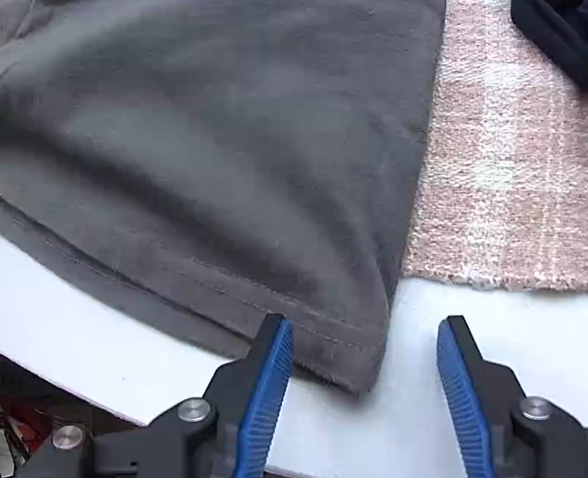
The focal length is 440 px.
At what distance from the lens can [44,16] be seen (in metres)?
0.222

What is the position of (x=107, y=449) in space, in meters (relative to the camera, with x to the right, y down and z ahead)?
(-0.039, 0.042, 0.076)

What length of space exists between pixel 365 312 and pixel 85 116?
0.150 meters

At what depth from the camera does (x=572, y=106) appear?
119mm

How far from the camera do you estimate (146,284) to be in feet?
0.534

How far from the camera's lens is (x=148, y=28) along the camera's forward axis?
0.170 m

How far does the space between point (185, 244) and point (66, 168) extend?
3.25 inches

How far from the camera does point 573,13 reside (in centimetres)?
11.4

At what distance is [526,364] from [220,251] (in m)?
0.107

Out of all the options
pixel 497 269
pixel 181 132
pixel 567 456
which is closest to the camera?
pixel 567 456

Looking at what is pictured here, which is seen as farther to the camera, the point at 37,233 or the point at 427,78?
the point at 37,233

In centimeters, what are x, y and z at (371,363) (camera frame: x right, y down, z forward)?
(2.2, 3.7, 12.6)

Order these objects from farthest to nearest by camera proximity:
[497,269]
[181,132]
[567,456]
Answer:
[181,132] > [497,269] > [567,456]

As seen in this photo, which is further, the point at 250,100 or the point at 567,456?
the point at 250,100

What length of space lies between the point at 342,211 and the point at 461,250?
3.9 centimetres

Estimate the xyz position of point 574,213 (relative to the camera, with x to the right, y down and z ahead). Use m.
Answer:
(0.084, -0.007, 0.113)

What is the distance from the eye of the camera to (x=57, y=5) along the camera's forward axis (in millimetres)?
220

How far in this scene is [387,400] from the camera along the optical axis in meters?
0.127

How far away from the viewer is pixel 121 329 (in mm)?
168

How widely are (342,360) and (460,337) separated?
0.131 feet

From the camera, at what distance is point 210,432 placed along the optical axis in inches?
3.10

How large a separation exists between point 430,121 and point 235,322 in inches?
3.72
